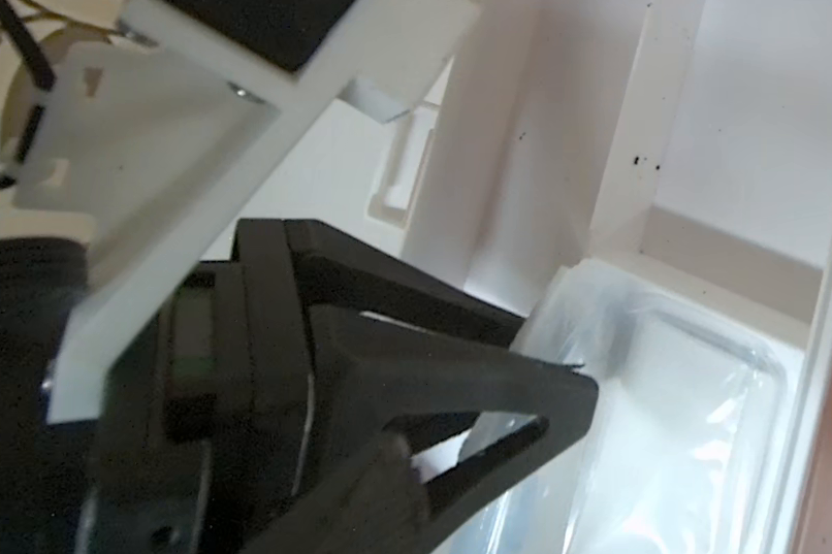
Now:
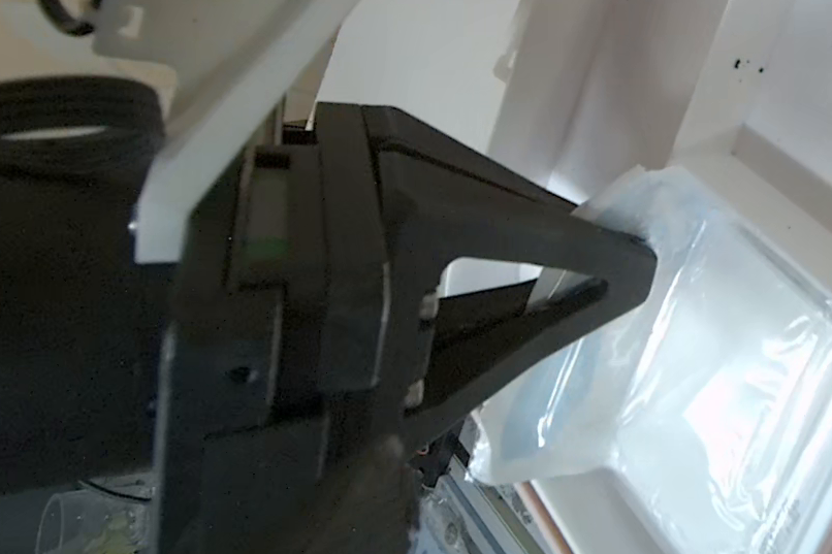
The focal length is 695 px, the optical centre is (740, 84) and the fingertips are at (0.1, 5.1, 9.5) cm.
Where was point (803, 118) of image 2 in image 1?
[702, 189]
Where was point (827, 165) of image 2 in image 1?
[729, 220]
